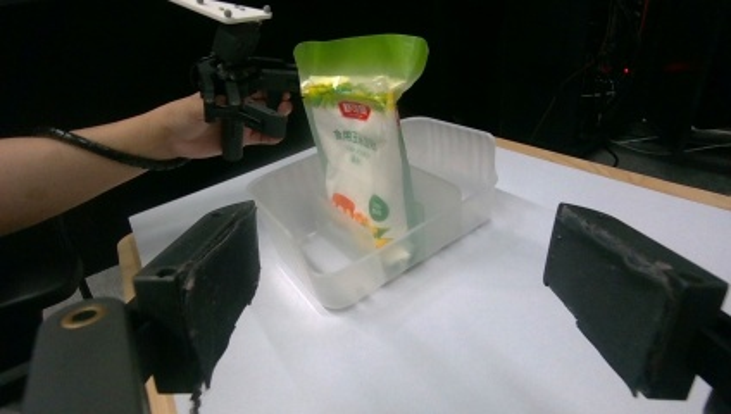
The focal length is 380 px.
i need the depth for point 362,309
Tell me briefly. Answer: Measured from the camera, point 362,309 is 33.1 cm away.
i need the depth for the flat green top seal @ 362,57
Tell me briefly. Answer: Measured from the camera, the flat green top seal @ 362,57 is 31.2 cm away.
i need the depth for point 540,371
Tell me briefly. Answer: Measured from the camera, point 540,371 is 25.7 cm away.
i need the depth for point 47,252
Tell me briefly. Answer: Measured from the camera, point 47,252 is 44.3 cm away.
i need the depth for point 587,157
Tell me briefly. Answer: Measured from the camera, point 587,157 is 173.7 cm away.
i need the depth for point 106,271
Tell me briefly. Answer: Measured from the camera, point 106,271 is 150.9 cm away.
